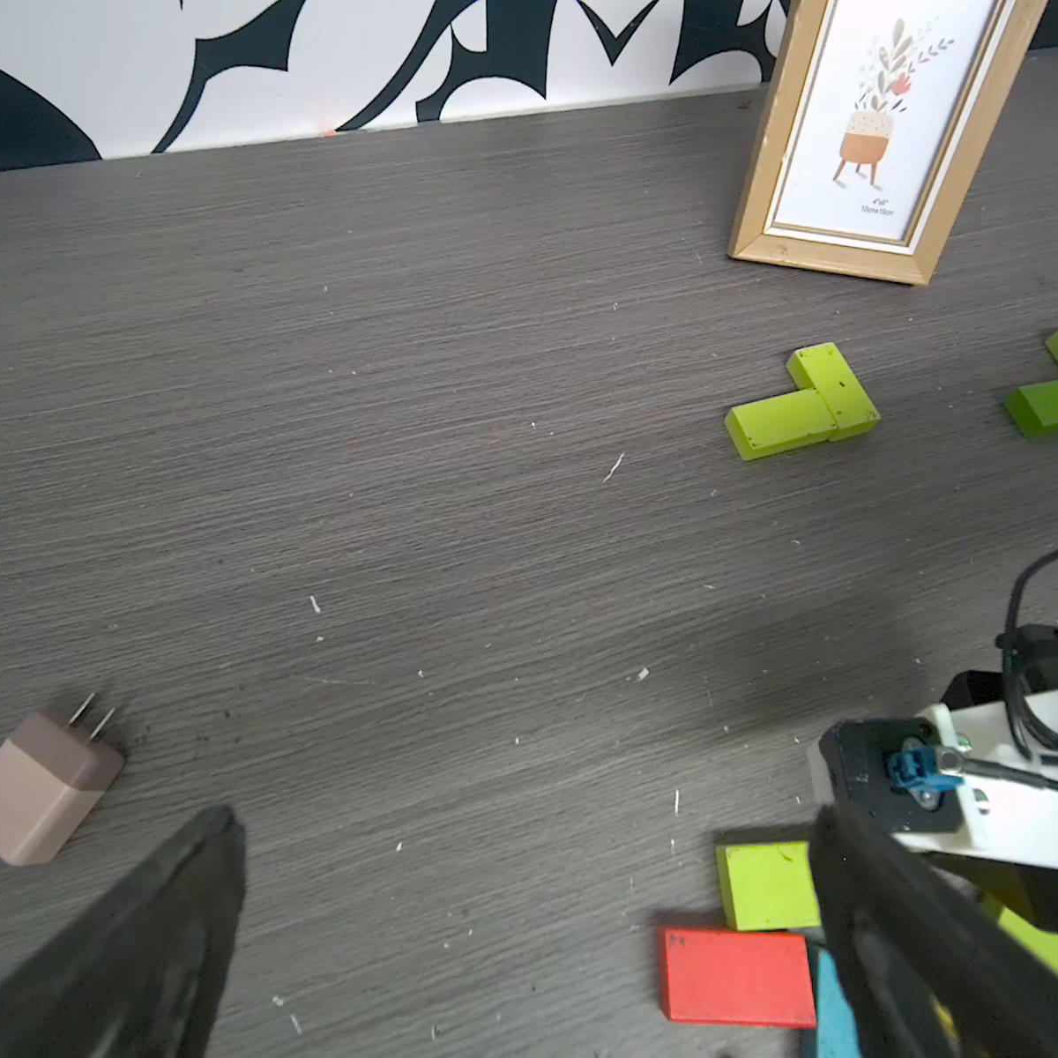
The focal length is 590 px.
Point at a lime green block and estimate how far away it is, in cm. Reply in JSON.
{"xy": [769, 897], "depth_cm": 25.1}
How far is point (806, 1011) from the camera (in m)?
0.235
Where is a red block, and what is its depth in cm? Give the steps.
Position in the image: (733, 979)
Edge pixels: (662, 975), (810, 981)
Span in the image = √((810 − 662)² + (981 − 975)²) = 148 px
Actual span ≈ 5.9 cm
Depth = focal length × actual span ÷ span in the image = 590 × 5.9 ÷ 148 = 23.5 cm
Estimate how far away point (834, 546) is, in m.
0.340
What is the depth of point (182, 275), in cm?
41.4
